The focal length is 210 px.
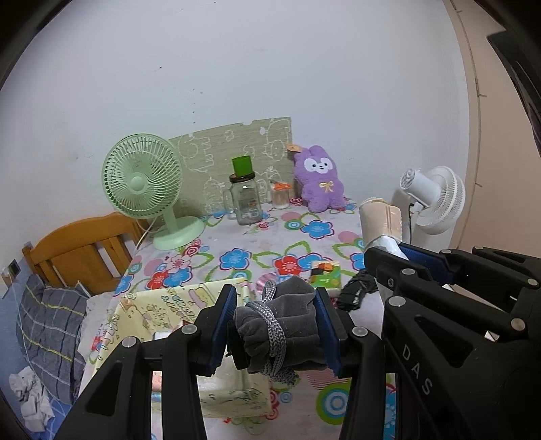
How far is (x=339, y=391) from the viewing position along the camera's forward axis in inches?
7.47

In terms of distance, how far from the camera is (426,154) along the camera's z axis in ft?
2.339

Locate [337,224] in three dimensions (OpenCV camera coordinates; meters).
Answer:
(0.167, -0.031, 0.520)

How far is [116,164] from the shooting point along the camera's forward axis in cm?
34.6

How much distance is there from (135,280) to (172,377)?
1.579ft

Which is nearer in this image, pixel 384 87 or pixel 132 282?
pixel 132 282

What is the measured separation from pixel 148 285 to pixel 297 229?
0.382 m

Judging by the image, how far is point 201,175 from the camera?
0.619 m

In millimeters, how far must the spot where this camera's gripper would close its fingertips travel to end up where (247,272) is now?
281

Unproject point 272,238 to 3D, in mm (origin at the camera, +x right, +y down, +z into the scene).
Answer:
(-1, 4, 504)

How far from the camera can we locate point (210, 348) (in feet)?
0.225

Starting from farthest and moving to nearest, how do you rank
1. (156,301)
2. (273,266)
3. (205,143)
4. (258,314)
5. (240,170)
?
(205,143)
(240,170)
(273,266)
(156,301)
(258,314)

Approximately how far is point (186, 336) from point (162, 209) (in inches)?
18.37

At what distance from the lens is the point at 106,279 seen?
0.686 metres

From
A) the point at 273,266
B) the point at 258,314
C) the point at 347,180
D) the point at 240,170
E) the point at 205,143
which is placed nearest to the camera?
the point at 258,314

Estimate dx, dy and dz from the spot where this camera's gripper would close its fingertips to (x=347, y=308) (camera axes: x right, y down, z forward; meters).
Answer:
(0.111, 0.072, 0.152)

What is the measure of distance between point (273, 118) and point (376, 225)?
57.6 centimetres

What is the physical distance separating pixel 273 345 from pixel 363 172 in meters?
0.779

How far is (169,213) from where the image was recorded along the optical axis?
1.758ft

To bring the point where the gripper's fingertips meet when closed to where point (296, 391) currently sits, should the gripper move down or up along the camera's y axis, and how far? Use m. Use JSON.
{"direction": "down", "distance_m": 0.152}

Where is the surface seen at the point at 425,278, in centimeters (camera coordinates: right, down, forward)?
(7.4, 2.0, 7.9)

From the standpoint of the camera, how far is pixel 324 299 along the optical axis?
4.00 inches

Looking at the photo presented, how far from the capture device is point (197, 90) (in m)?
0.480

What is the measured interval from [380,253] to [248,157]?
46.1 centimetres

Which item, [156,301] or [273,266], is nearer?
[156,301]

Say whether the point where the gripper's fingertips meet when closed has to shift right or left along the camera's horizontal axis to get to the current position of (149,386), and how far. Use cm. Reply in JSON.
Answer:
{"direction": "left", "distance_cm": 4.7}

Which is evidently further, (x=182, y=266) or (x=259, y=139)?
(x=259, y=139)
